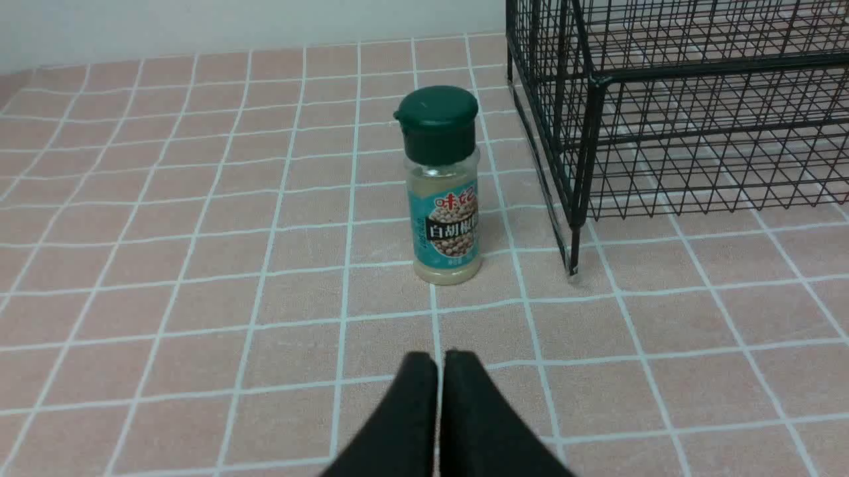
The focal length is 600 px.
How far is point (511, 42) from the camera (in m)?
0.455
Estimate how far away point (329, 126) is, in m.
0.457
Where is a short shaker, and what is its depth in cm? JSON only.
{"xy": [443, 185], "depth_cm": 28.3}
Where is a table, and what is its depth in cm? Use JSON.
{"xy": [166, 331], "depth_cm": 31.1}
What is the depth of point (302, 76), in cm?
51.8
